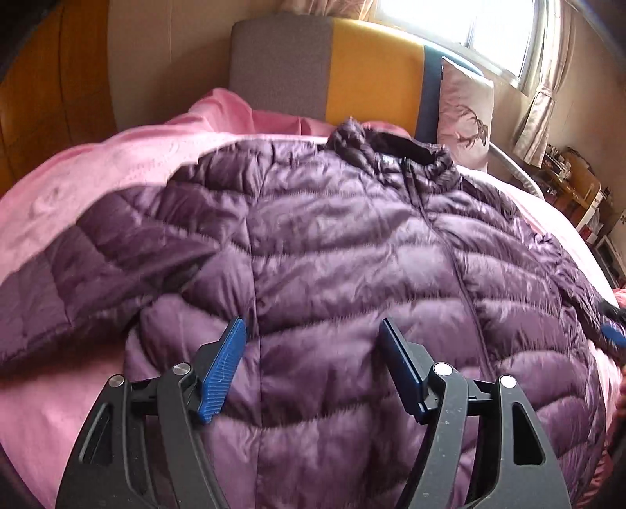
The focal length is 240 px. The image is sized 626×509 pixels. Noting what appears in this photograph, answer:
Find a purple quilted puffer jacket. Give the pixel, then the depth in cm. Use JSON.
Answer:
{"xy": [333, 235], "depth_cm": 17.1}

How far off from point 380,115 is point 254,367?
3.165 ft

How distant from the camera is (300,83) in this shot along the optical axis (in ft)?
2.305

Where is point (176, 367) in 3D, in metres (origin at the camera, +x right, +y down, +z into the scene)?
(-0.049, 0.038, 0.071)

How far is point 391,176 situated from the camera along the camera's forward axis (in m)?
0.246

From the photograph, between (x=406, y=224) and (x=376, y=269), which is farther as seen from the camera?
(x=406, y=224)

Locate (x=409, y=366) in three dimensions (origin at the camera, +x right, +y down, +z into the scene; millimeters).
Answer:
(37, 40, 80)

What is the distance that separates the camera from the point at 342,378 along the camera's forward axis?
109mm

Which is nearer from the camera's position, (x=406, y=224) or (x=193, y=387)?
(x=193, y=387)

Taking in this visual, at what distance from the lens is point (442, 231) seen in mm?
202

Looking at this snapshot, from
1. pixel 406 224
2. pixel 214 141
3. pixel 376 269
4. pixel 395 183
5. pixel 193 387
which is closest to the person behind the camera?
pixel 193 387

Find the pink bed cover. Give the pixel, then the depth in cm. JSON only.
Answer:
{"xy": [117, 157], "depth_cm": 28.2}

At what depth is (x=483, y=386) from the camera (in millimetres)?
66

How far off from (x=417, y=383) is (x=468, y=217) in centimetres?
22.6

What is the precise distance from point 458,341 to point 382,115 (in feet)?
3.030

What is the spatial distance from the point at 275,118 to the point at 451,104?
69.1 centimetres

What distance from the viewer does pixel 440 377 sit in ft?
0.220

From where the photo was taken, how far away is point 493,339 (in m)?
0.127

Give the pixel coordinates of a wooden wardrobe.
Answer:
[51,78]

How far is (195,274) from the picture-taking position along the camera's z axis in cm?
13.3
